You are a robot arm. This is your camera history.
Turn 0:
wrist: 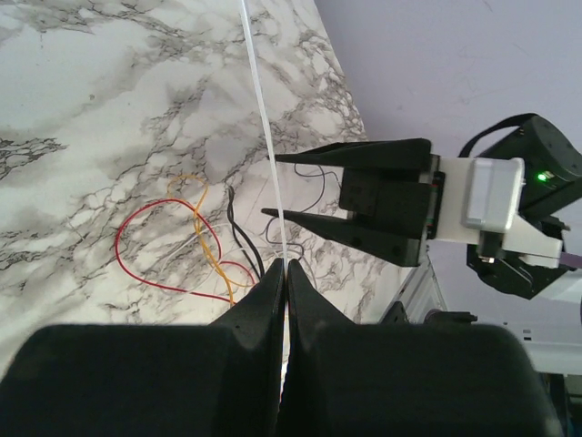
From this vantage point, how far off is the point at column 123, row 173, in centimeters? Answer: About 32 cm
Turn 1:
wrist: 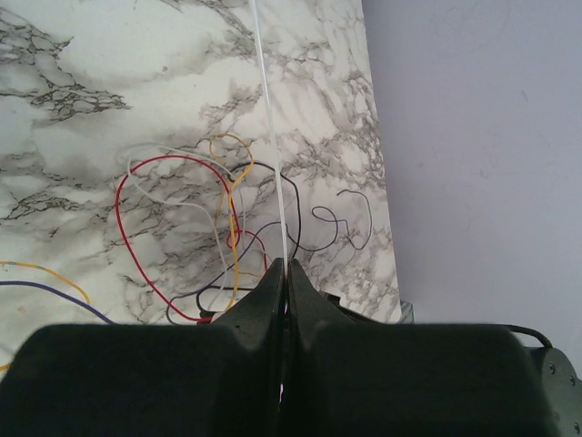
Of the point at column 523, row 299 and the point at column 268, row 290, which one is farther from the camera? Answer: The point at column 523, row 299
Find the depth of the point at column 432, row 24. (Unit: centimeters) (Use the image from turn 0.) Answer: About 66 cm
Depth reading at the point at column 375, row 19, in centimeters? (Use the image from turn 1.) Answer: About 79 cm
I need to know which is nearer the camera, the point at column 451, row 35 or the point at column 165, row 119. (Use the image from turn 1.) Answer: The point at column 165, row 119
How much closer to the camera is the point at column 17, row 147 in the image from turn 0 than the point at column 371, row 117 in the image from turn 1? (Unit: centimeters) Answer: 44 cm
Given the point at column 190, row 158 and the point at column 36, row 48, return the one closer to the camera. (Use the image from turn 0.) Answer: The point at column 36, row 48
